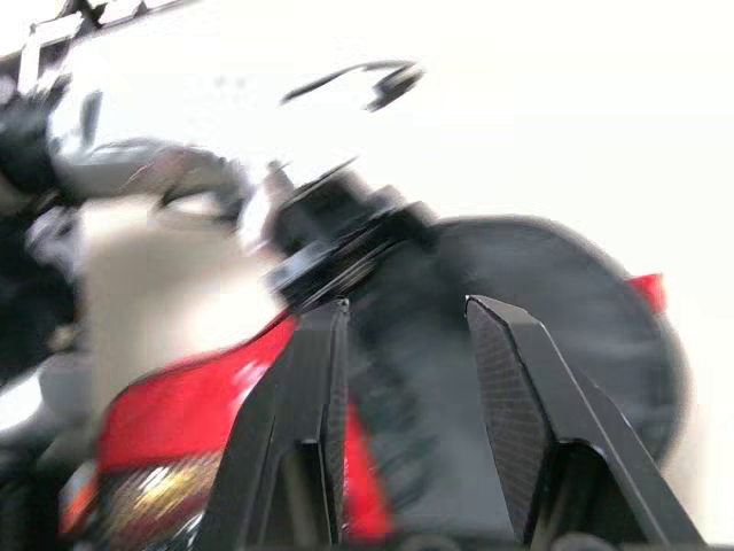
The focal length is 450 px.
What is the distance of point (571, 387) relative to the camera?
6.7 cm

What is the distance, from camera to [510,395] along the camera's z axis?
0.073 meters

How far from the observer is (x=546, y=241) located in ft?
0.833

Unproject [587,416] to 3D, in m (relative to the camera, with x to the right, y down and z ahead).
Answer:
(0.031, 0.020, 0.062)

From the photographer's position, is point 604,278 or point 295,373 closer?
point 295,373

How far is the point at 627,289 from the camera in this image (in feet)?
0.751

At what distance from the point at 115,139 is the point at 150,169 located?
0.087ft

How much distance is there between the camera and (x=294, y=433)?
0.062m

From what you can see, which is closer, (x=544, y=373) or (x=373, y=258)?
(x=544, y=373)

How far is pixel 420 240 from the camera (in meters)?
0.227

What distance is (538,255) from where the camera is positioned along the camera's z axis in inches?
9.81

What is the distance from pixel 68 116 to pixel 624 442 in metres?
0.303

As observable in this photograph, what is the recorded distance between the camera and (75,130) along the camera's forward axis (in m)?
0.252

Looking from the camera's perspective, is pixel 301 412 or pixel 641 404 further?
pixel 641 404

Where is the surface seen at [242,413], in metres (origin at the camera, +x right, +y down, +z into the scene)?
(-0.018, 0.021, 0.068)

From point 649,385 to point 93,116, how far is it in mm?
322

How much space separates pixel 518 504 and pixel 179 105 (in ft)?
0.897

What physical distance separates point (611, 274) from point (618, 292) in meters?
0.011

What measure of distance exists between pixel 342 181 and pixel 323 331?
15.0cm

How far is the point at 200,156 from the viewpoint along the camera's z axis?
24.3 centimetres

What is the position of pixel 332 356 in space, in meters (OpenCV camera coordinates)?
(-0.005, 0.013, 0.075)
